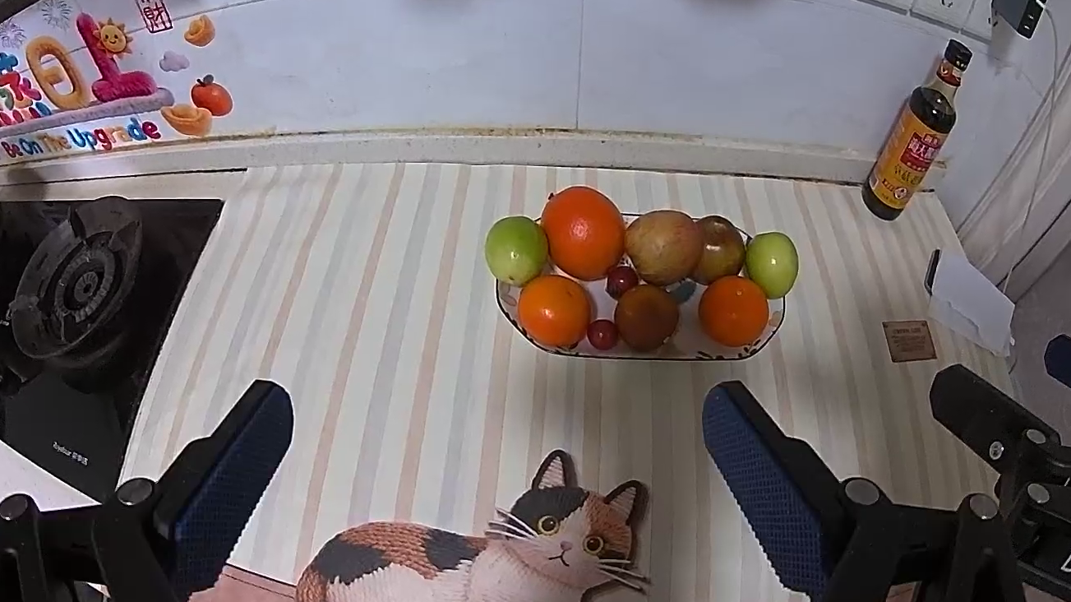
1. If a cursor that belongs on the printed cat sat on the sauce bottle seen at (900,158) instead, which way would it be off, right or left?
Right.
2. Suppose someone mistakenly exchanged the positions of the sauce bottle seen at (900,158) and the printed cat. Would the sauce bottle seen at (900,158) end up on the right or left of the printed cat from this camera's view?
Left.
